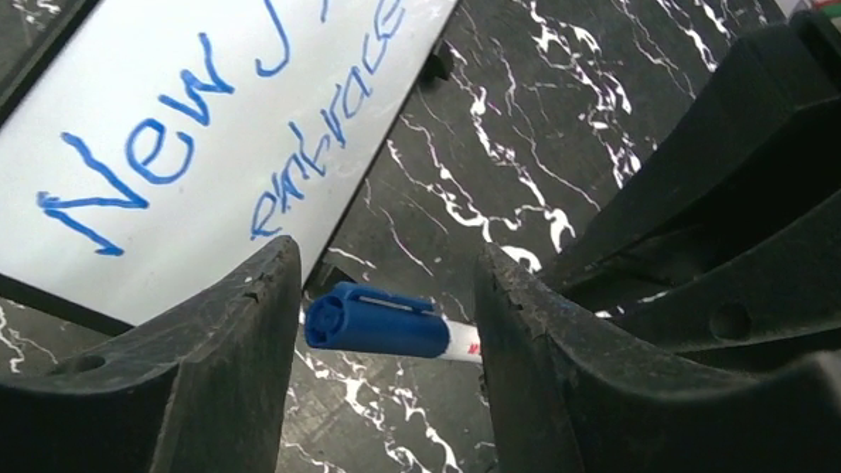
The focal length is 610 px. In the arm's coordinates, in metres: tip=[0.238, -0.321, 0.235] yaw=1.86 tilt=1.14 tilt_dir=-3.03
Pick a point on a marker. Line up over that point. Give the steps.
Marker: at (365, 320)
Going straight down, the gripper lands at: (251, 295)
Gap right in the picture ≈ -0.008 m (as if seen from straight overhead; perspective puts the point's pixel right of the landing spot)
Gap up in the picture ≈ -0.016 m
Picture right, in the arm's axes = (cos(yaw), sin(yaw)) = (cos(1.86), sin(1.86)) = (-0.285, 0.958)
Picture up, in the arm's axes = (-sin(yaw), cos(yaw)) = (-0.958, -0.285)
Move = gap right × picture right + gap up × picture up = -0.008 × (-0.285, 0.958) + (-0.016) × (-0.958, -0.285) = (0.018, -0.003) m
New position = tip + move = (0.238, -0.321) + (0.018, -0.003) = (0.256, -0.324) m
Length of the move = √(0.018² + (-0.003)²) = 0.018 m
Lined up already (within 0.02 m)? 0.018 < 0.02, so yes
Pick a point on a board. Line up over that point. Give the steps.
Board: at (181, 140)
Going straight down, the gripper lands at: (251, 295)
Gap right in the picture ≈ -0.047 m
Gap up in the picture ≈ 0.045 m
Picture right, in the arm's axes = (cos(yaw), sin(yaw)) = (cos(1.86), sin(1.86)) = (-0.285, 0.958)
Picture up, in the arm's axes = (-sin(yaw), cos(yaw)) = (-0.958, -0.285)
Move = gap right × picture right + gap up × picture up = -0.047 × (-0.285, 0.958) + 0.045 × (-0.958, -0.285) = (-0.030, -0.058) m
New position = tip + move = (0.238, -0.321) + (-0.030, -0.058) = (0.208, -0.379) m
Length of the move = √((-0.030)² + (-0.058)²) = 0.065 m
Lined up already (within 0.02 m)? 0.065 ≥ 0.02, so no
